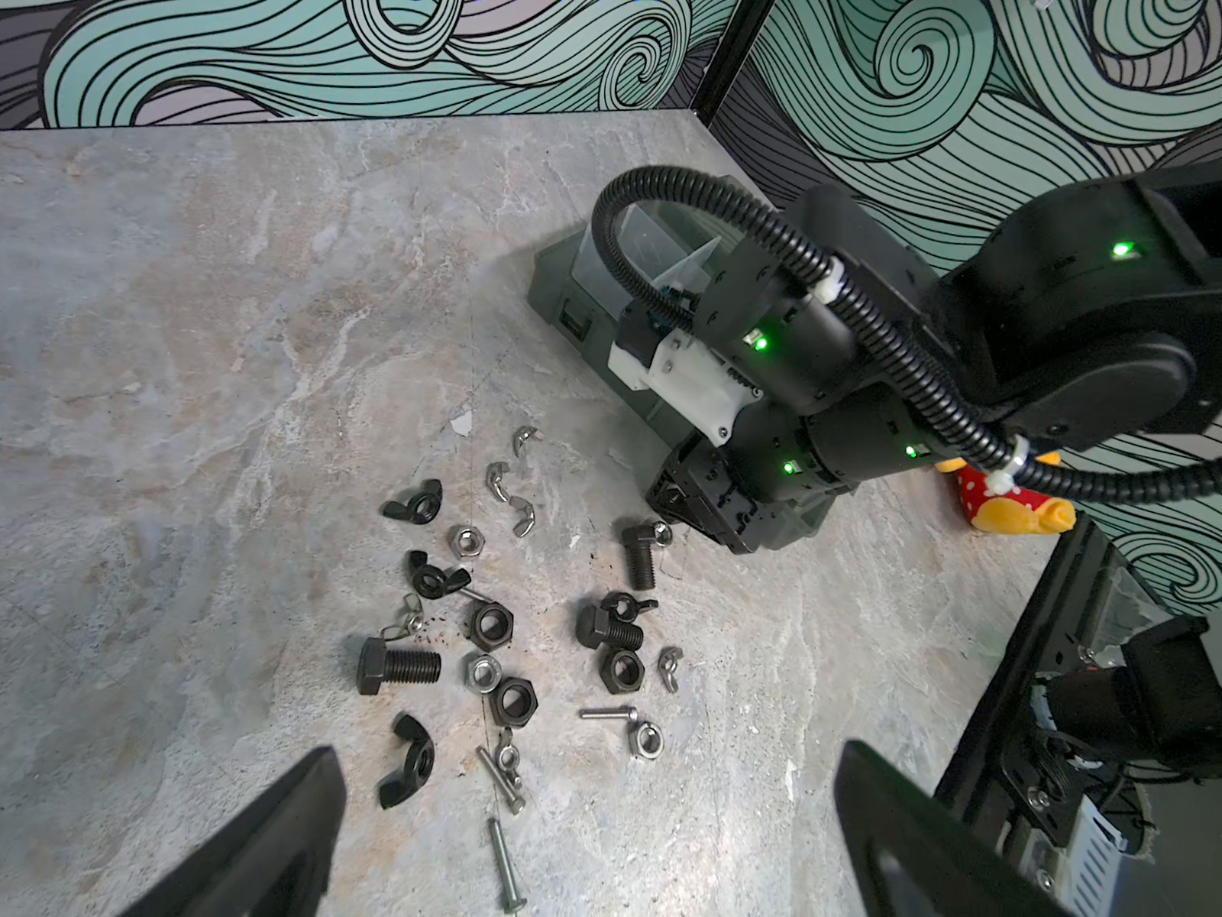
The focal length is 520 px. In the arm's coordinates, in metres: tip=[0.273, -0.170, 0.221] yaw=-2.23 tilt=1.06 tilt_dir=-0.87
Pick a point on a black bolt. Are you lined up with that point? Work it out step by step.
Black bolt: at (385, 663)
Spot straight below the gripper: (453, 790)
Gap right in the image ≈ -0.044 m
Gap up in the image ≈ 0.053 m
Image right, in the arm's axes = (cos(yaw), sin(yaw)) = (cos(-2.23), sin(-2.23)) = (-0.612, -0.790)
Image up, in the arm's axes = (-sin(yaw), cos(yaw)) = (0.790, -0.612)
Move = gap right · image right + gap up · image up = -0.044 · (-0.612, -0.790) + 0.053 · (0.790, -0.612) = (0.069, 0.002) m
Goal = tip + move = (0.273, -0.170) + (0.069, 0.002) = (0.342, -0.168) m
Length of the move = √(0.069² + 0.002²) = 0.069 m
Lined up (within 0.02 m)? 0.069 ≥ 0.02, so no
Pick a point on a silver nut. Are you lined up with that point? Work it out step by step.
Silver nut: at (482, 673)
Spot straight below the gripper: (453, 790)
Gap right in the image ≈ 0.009 m
Gap up in the image ≈ 0.055 m
Image right, in the arm's axes = (cos(yaw), sin(yaw)) = (cos(-2.23), sin(-2.23)) = (-0.612, -0.790)
Image up, in the arm's axes = (-sin(yaw), cos(yaw)) = (0.790, -0.612)
Move = gap right · image right + gap up · image up = 0.009 · (-0.612, -0.790) + 0.055 · (0.790, -0.612) = (0.038, -0.041) m
Goal = tip + move = (0.273, -0.170) + (0.038, -0.041) = (0.311, -0.211) m
Length of the move = √(0.038² + (-0.041)²) = 0.056 m
Lined up (within 0.02 m)? 0.056 ≥ 0.02, so no
